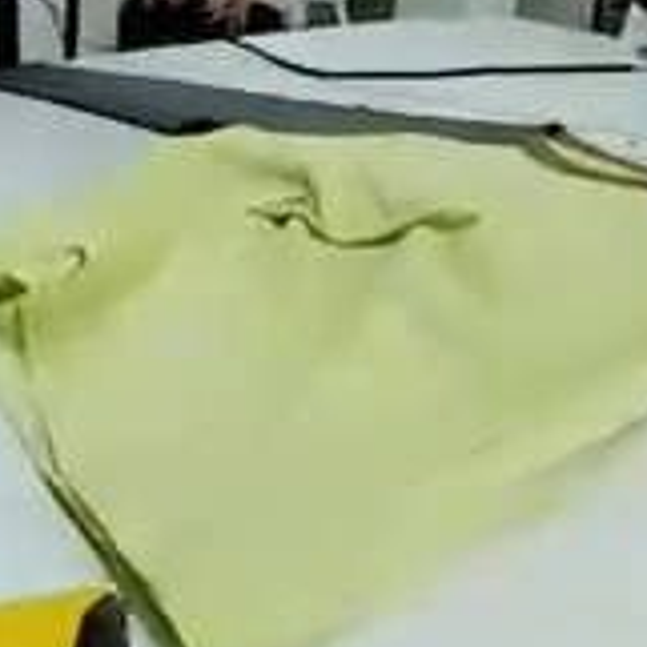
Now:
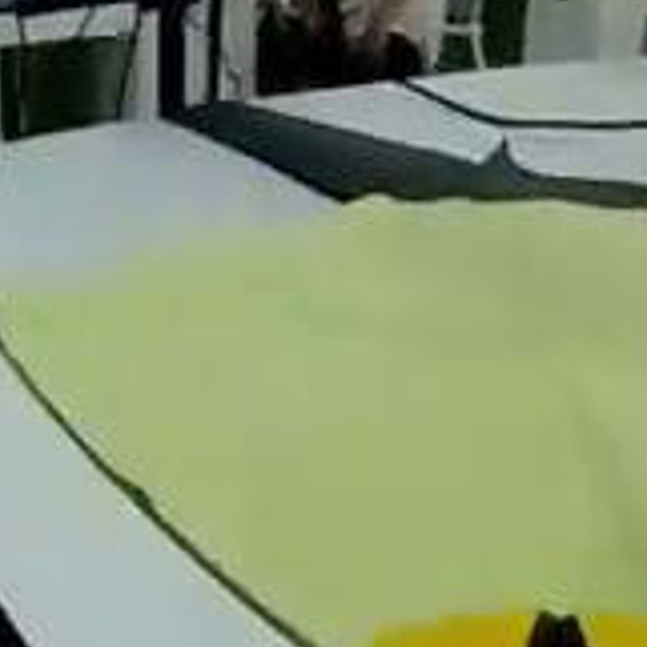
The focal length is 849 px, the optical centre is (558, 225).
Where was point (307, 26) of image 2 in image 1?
out of view
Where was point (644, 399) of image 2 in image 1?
[414, 350]
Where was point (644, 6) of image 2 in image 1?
out of view
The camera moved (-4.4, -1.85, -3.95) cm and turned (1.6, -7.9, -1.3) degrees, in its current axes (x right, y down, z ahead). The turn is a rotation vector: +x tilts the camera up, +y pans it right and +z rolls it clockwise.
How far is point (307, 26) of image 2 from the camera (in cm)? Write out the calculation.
Same point in image 1: out of view, so can't triangulate
Estimated depth ≈ 259.2 cm
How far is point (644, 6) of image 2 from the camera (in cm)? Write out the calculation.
Same point in image 1: out of view, so can't triangulate
Estimated depth ≈ 390.9 cm
